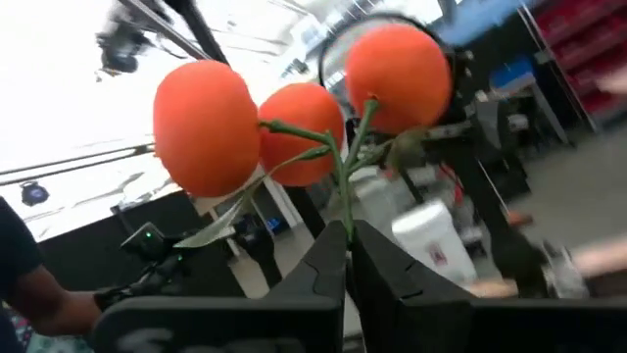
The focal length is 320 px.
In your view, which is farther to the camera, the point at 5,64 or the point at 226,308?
the point at 5,64

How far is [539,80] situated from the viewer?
3.67m

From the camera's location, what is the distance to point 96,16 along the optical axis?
7.667 feet

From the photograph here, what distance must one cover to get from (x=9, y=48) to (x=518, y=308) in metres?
3.20

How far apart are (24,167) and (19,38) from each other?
1.07 meters

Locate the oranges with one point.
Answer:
(298,117)

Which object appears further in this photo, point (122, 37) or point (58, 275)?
point (122, 37)

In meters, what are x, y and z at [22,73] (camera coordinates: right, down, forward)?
(-2.210, -0.797, 2.366)

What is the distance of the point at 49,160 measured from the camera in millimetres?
2760

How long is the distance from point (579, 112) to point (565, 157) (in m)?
0.59

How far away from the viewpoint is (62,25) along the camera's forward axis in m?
2.27

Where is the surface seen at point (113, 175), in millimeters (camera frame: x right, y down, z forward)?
(-1931, -35, 3007)

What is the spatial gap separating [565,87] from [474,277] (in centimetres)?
268.9

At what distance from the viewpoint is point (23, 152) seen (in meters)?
2.70

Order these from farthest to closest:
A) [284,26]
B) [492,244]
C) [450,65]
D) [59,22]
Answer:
1. [284,26]
2. [59,22]
3. [492,244]
4. [450,65]

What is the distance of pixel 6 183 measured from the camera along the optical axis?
2.59 metres

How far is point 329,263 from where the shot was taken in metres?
0.07

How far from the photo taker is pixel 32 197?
2711mm
